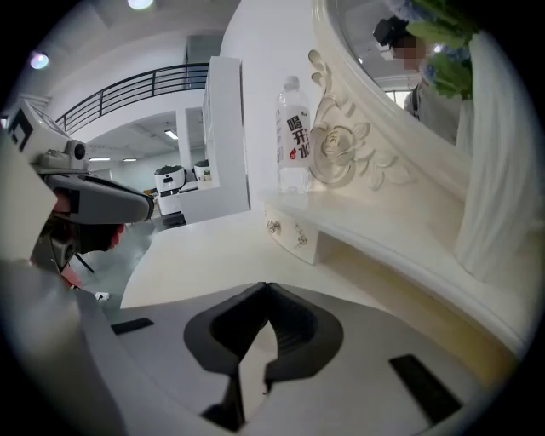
Q1. Of the surface at (x=163, y=170) and the surface at (x=172, y=267), which has the smaller depth?
A1. Depth-wise, of the surface at (x=163, y=170) and the surface at (x=172, y=267), the nearer is the surface at (x=172, y=267).

Q2. How far away from the viewer does the surface at (x=255, y=138) sit, in millimetres?
A2. The surface at (x=255, y=138) sits 730 mm from the camera.

Q3. hey which is further back, the surface at (x=217, y=287) or the surface at (x=208, y=133)
A3. Of the surface at (x=217, y=287) and the surface at (x=208, y=133), the one farther from the camera is the surface at (x=208, y=133).

Q4. From the camera, how far is the surface at (x=343, y=229), in millimetres?
A4. The camera is separated from the surface at (x=343, y=229) by 123 mm.

